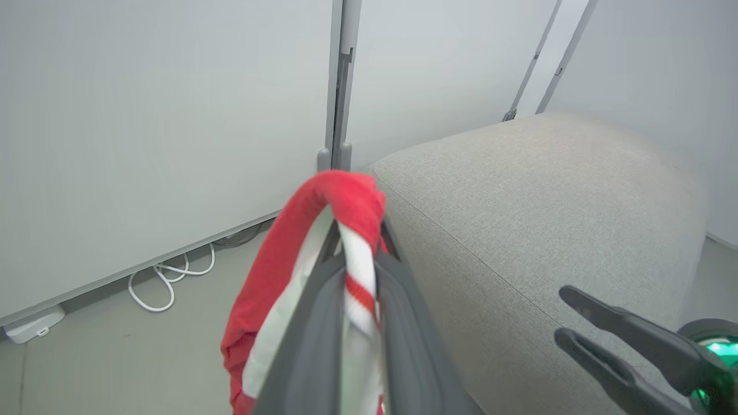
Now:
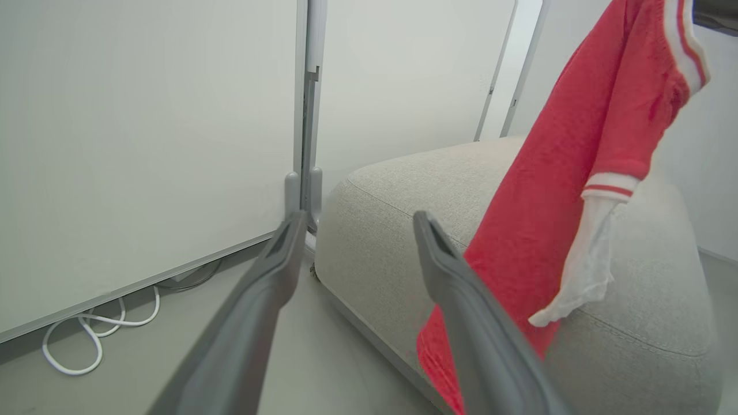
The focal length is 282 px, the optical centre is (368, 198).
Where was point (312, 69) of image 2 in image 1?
[346, 51]
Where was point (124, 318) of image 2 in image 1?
[188, 268]
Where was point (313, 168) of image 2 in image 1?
[344, 144]
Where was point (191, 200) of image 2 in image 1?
[238, 176]
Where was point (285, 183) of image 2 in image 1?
[317, 158]
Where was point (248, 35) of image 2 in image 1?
[286, 25]
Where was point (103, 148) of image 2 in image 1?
[167, 137]
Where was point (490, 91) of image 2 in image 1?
[535, 55]
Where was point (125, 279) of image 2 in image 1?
[188, 239]
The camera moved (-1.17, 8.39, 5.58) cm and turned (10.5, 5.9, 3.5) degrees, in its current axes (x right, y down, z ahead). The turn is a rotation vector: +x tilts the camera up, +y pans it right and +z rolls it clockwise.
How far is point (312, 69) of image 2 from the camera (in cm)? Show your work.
Match in image 1: (346, 51)
Lens distortion: small
With the camera's turn undone = (346, 51) rotated by (-10.5, -5.9, -3.5) degrees = (312, 112)
Shift in y = 112 - 69 = 43 px
Pixels from centre = 112 - 198 = -86 px
Depth = (focal length × move down - pixels from centre × move ahead) / shift = (282 × 8.39 - (-86) × 5.58) / 43 = (2365.98 - (-479.88)) / 43 = 2845.86 / 43 = 66.2 cm
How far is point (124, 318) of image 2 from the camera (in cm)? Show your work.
Match in image 1: (188, 268)
Lens distortion: too large to triangulate
Depth by eye ≈ 55.8 cm
